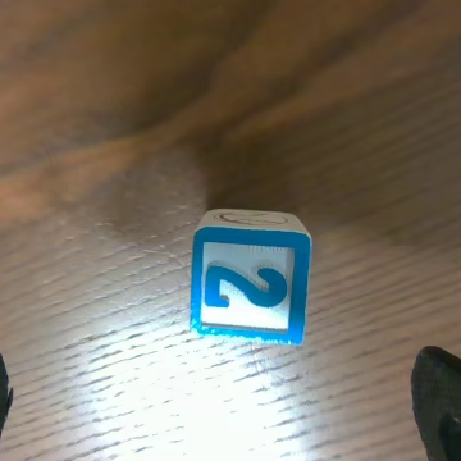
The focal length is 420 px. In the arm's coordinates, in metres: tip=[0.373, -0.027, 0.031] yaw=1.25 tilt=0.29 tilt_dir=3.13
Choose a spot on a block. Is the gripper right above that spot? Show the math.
Block: at (251, 243)
Spot straight below the gripper: (216, 313)
Offset right in the picture ≈ 0.011 m
Offset up in the picture ≈ 0.030 m
Picture right, in the arm's axes = (cos(yaw), sin(yaw)) = (cos(1.25), sin(1.25)) = (0.315, 0.949)
Picture up, in the arm's axes = (-sin(yaw), cos(yaw)) = (-0.949, 0.315)
Move = offset right · picture right + offset up · picture up = 0.011 · (0.315, 0.949) + 0.030 · (-0.949, 0.315) = (-0.025, 0.020) m
Target = tip + move = (0.373, -0.027) + (-0.025, 0.020) = (0.348, -0.007) m
Length of the move = √((-0.025)² + 0.020²) = 0.032 m
Lined up (within 0.02 m)? 0.032 ≥ 0.02, so no
